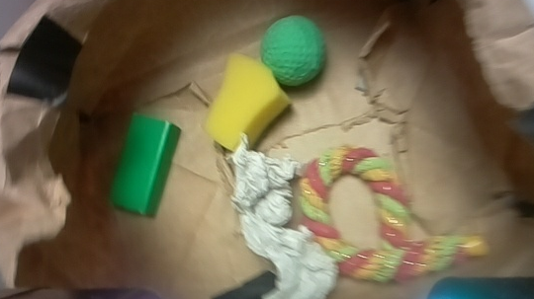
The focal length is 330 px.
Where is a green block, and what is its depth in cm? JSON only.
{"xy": [144, 165], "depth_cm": 20.9}
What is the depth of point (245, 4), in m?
0.21
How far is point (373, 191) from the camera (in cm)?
20.5
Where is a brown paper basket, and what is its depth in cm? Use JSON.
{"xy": [462, 2], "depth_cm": 12.2}
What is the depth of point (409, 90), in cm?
21.4
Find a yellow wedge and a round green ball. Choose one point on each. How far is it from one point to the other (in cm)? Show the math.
Yellow wedge: at (245, 101), depth: about 19.1 cm
Round green ball: at (294, 50), depth: about 18.8 cm
Gap in the image plane: about 4.0 cm
Depth gap = 19.1 - 18.8 = 0.3 cm
Total distance = sqrt(gap in the image plane^2 + depth gap^2) = sqrt(4.0^2 + 0.3^2) = 4.0 cm
